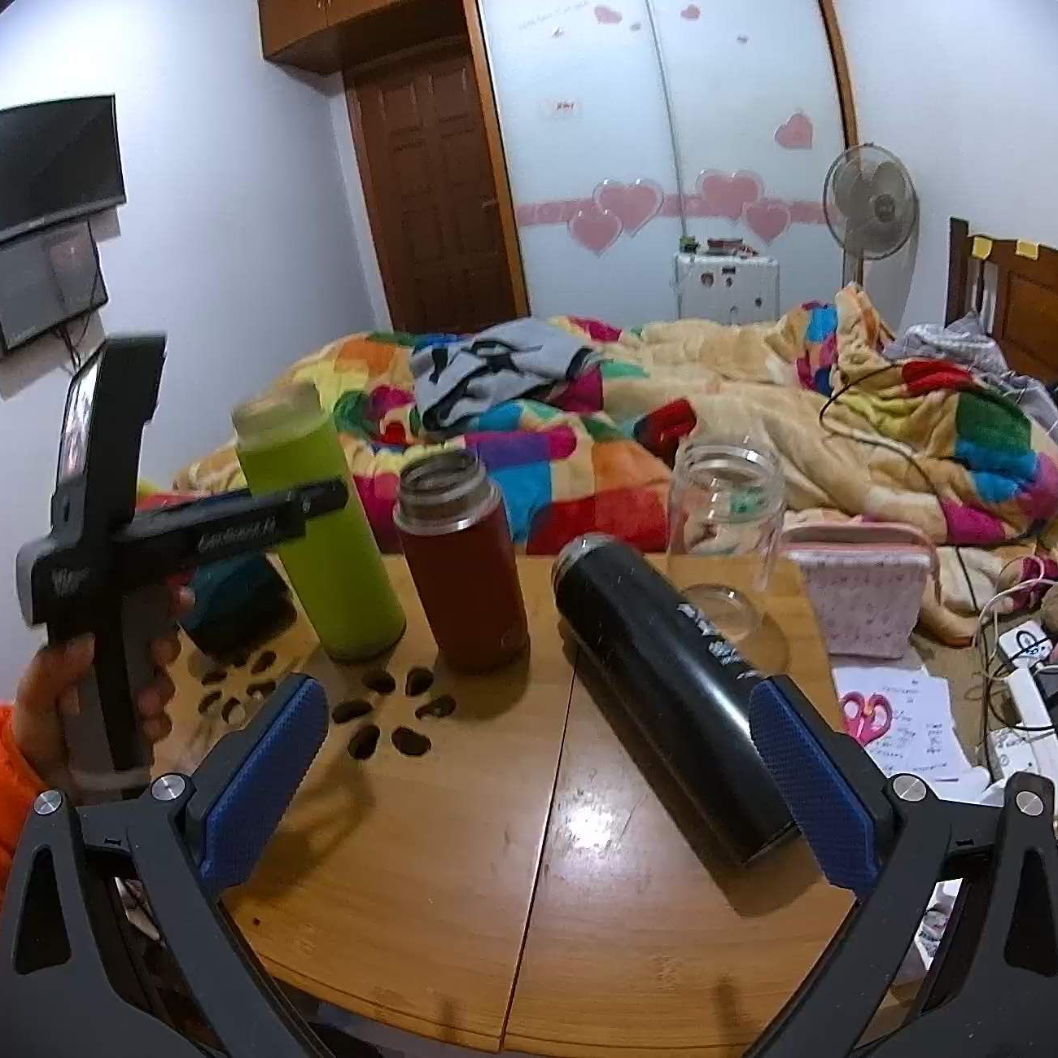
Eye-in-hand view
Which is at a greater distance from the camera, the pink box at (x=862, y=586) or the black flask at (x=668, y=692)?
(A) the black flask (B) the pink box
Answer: (B)
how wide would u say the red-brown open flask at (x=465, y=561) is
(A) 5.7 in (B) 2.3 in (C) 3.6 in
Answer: (B)
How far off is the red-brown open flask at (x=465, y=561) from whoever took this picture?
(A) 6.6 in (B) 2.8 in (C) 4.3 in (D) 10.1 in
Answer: (D)
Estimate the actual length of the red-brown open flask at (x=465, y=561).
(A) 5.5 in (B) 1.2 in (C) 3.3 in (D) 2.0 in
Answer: (A)
